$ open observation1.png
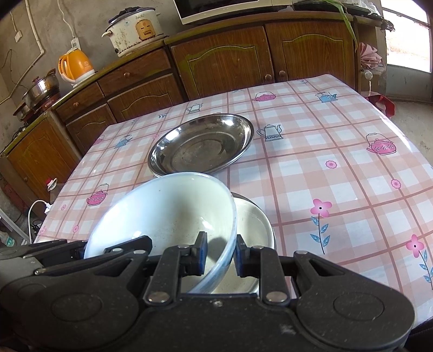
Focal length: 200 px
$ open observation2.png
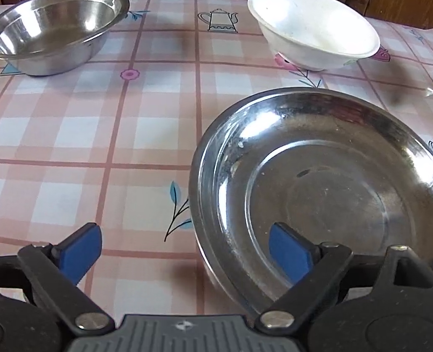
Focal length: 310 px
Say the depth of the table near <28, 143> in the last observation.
About 22.5 cm
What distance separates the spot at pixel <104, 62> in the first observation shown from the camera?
About 99.6 cm
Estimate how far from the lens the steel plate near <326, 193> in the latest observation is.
About 22.2 cm
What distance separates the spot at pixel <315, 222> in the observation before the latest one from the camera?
About 22.1 cm
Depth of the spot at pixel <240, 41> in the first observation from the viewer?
About 57.2 cm
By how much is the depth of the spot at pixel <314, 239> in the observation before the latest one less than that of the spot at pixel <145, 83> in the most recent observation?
7.2 cm
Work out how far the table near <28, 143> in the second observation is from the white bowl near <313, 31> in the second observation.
About 34.0 cm
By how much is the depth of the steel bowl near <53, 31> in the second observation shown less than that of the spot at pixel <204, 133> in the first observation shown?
11.4 cm
